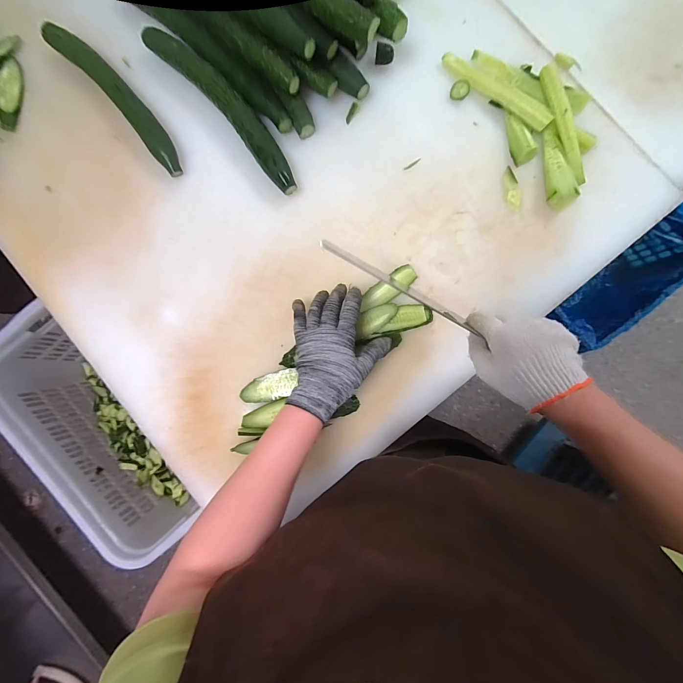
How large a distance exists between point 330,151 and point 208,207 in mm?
201

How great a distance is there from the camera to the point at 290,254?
47.2cm

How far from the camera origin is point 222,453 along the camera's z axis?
1.471 feet

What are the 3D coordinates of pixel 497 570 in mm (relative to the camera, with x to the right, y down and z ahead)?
(80, 117, 164)

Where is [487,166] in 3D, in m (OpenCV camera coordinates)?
(0.215, -0.258, 0.472)

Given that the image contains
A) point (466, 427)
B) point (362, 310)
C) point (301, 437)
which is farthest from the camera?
point (466, 427)

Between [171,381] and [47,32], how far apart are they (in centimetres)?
53.0

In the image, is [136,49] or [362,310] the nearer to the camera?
[362,310]

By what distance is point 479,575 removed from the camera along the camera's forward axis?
16.1cm

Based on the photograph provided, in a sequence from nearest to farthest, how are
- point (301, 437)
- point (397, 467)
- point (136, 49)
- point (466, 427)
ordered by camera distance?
point (397, 467) → point (301, 437) → point (136, 49) → point (466, 427)

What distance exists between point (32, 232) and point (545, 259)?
75.7 centimetres

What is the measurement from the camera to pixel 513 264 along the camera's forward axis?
462 millimetres

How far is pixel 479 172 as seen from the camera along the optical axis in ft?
1.549

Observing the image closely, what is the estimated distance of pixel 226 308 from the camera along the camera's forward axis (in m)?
0.466

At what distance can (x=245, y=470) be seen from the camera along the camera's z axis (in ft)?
1.040

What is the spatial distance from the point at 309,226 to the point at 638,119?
1.736ft

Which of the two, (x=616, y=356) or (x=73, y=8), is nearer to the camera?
(x=73, y=8)

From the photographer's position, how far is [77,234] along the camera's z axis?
0.478 meters

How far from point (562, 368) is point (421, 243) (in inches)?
9.91

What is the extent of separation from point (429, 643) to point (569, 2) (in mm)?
805

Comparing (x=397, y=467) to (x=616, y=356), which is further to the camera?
(x=616, y=356)

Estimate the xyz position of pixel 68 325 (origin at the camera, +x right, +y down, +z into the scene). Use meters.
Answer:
(-0.404, -0.024, 0.474)

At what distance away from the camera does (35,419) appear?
0.840 metres
